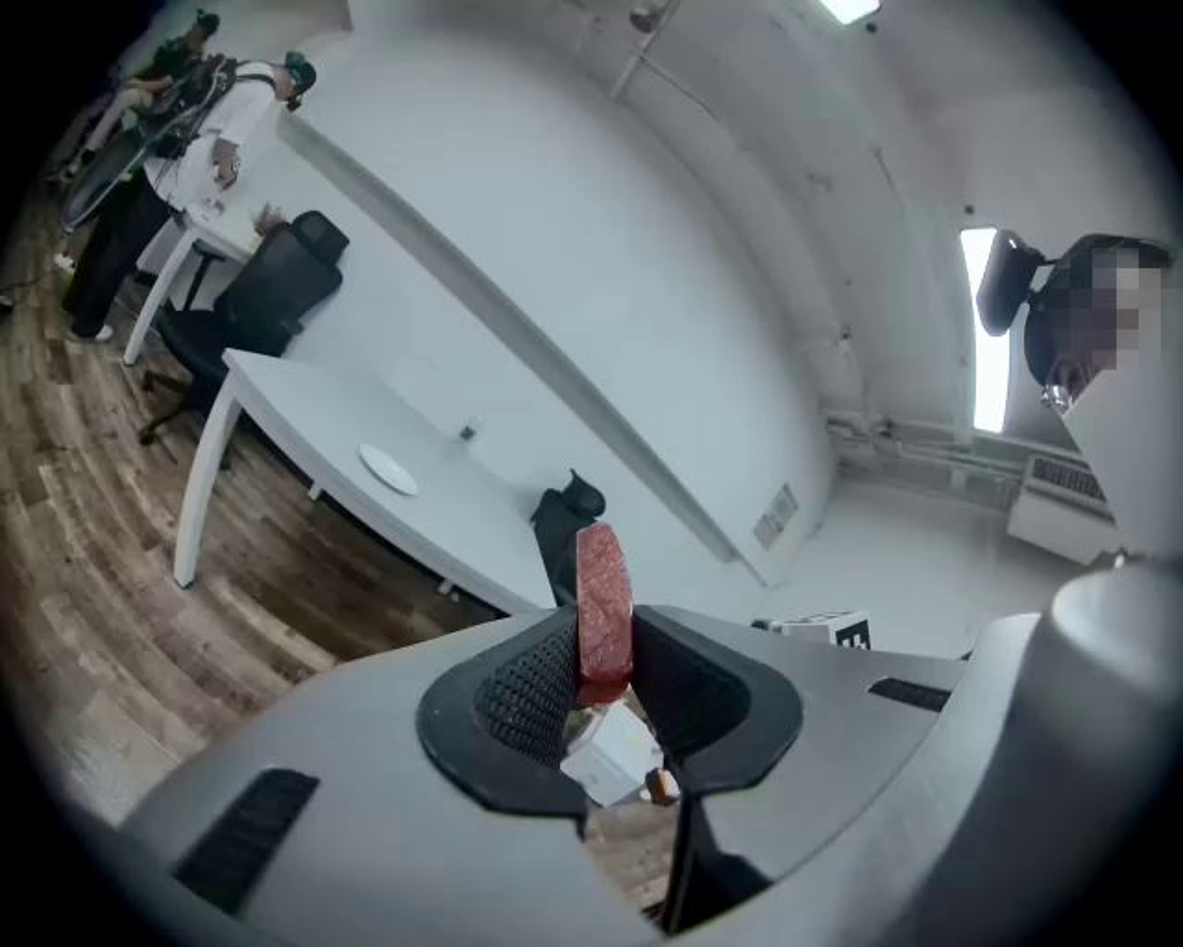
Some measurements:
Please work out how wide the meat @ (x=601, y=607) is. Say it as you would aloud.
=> Twenty-one millimetres
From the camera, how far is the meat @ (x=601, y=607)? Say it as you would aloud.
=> One hundred one millimetres
